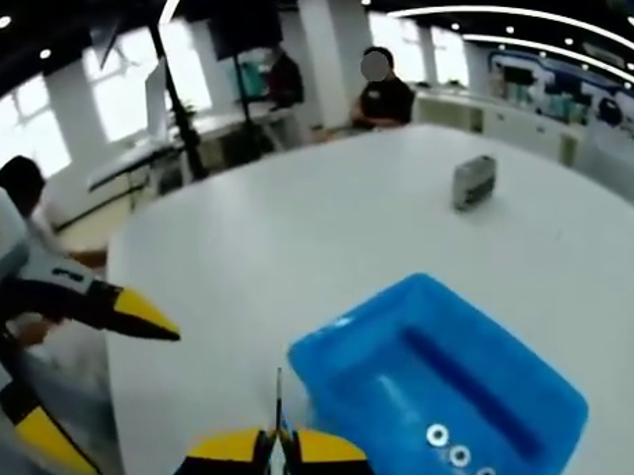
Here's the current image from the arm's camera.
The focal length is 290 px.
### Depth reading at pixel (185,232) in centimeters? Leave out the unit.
44.6

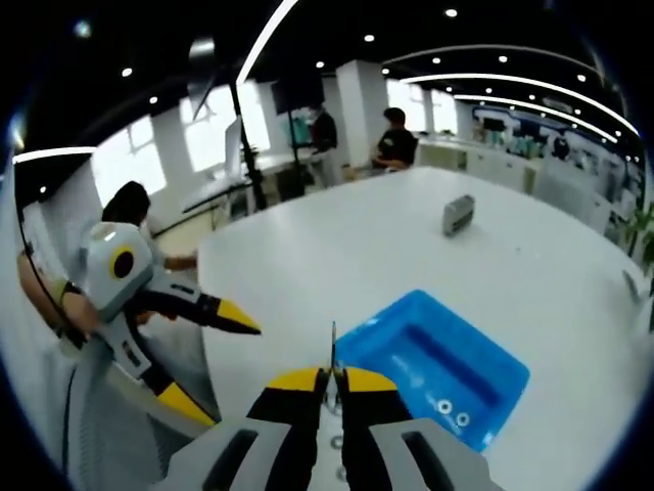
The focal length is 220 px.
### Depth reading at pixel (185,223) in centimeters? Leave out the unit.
343.6

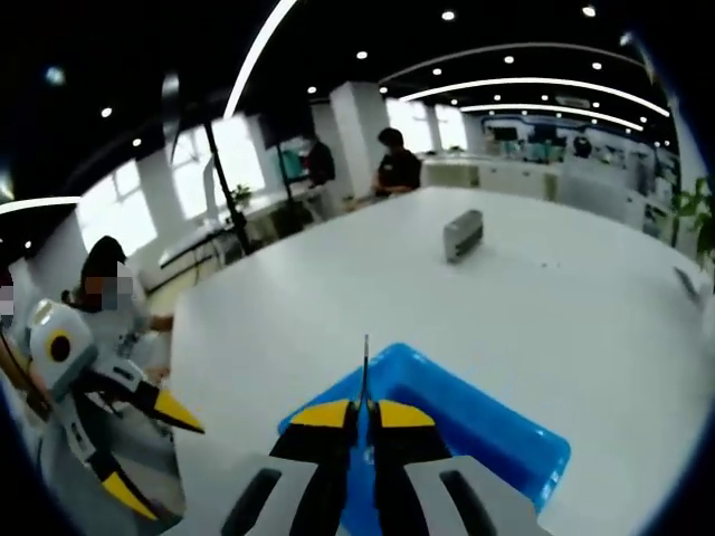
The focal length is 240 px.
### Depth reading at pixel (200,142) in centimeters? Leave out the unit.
264.5

